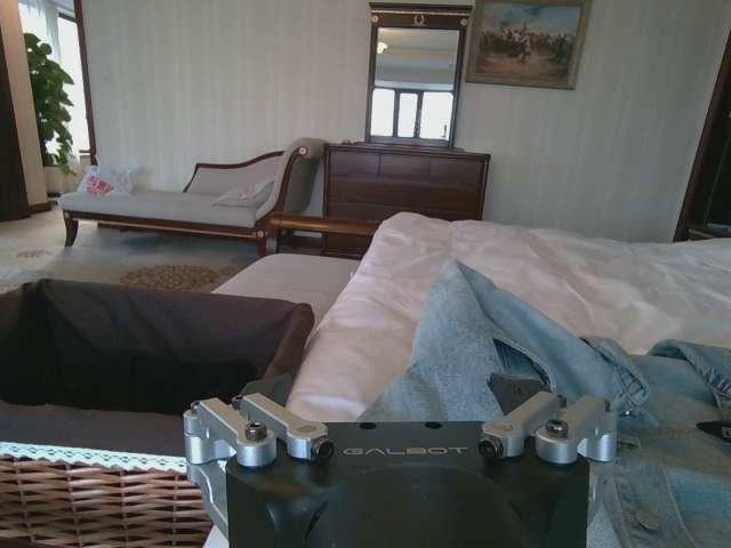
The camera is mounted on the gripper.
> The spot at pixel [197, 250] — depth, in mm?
Somewhere near 3429mm.
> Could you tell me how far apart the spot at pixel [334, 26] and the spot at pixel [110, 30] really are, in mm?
~1786mm
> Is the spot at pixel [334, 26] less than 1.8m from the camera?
No.
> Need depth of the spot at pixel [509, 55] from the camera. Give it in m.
Depth: 3.321m.
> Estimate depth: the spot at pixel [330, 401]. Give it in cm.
Roughly 45.4cm from the viewpoint.
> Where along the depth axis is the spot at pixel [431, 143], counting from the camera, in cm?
353.1cm from the camera.
